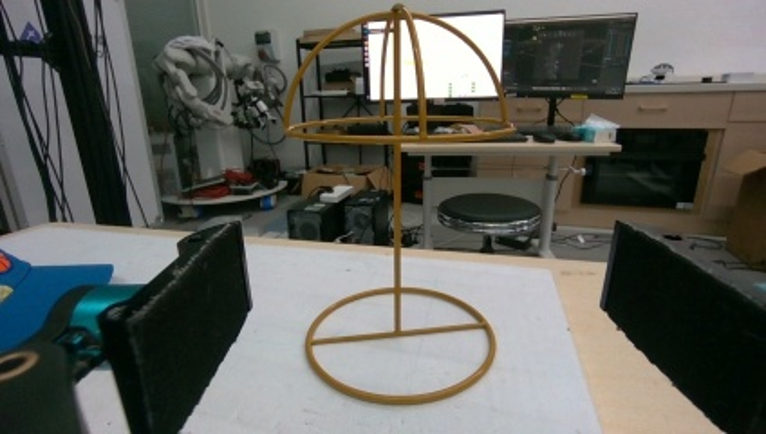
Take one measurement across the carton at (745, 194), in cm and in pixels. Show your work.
Physical size ≈ 52.4 cm
Edges: (745, 152), (745, 261)
Size in the image = 261 − 152 = 109 px
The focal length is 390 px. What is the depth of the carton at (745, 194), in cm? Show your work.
Depth = focal length × physical size / size in the image = 390 × 52.4 / 109 = 187.5 cm
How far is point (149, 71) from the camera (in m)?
2.623
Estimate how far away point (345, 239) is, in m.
1.847
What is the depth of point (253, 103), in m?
2.986
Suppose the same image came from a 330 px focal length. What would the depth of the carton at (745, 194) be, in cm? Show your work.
Depth = focal length × physical size / size in the image = 330 × 52.4 / 109 = 158.6 cm
